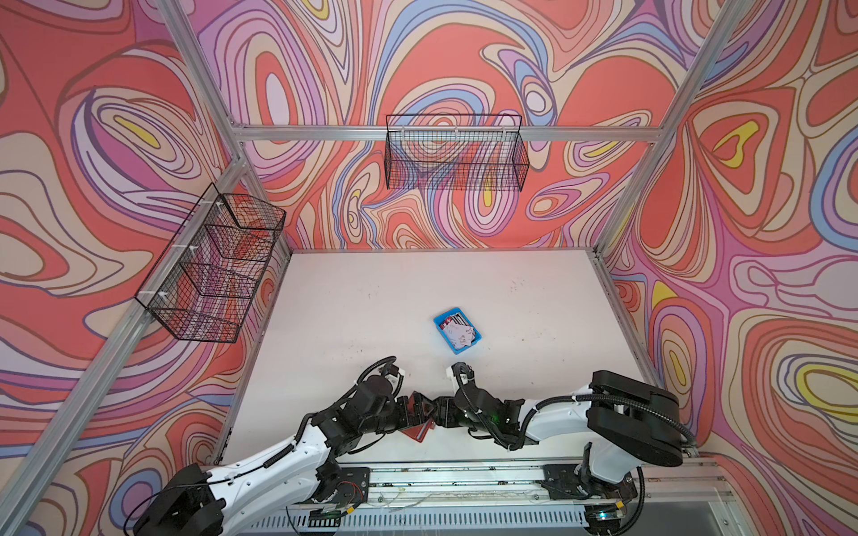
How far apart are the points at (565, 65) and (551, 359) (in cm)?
78.6
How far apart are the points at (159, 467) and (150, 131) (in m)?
0.684
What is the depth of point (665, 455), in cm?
43.6
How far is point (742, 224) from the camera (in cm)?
70.2
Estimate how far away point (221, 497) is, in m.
0.435
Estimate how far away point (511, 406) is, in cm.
68.0
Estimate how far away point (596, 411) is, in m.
0.472
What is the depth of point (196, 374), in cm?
79.0
